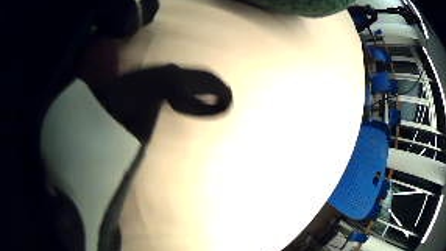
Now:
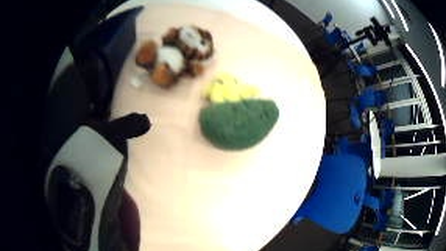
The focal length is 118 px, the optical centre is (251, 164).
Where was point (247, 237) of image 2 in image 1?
[268, 237]
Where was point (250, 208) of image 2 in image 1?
[285, 173]
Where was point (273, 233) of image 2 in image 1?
[307, 222]
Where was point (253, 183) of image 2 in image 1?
[298, 112]
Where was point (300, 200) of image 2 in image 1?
[343, 169]
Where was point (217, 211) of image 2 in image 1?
[199, 176]
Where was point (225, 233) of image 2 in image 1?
[221, 233]
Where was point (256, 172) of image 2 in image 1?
[305, 90]
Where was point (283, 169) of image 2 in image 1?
[337, 108]
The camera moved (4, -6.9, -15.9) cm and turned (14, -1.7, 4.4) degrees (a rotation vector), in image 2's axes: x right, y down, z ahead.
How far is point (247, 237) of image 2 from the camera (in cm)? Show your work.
Same point in image 1: (268, 237)
Lens distortion: too large to triangulate
Estimated depth ≈ 25.5 cm
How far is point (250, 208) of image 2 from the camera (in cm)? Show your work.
Same point in image 1: (285, 173)
Lens distortion: small
Without the rotation = (285, 173) rotated by (-14, 1.7, -4.4) degrees = (292, 200)
Disparity in x = 292 - 250 = 42 px
Pixels from centre = 292 - 251 = 41 px
Depth = (focal length · move right - pixels from centre · move ahead) / disparity = (118 · 4 - 41 · (-15.9)) / 42 = (472 - (-651.9)) / 42 = 1123.9 / 42 = 26.8 cm
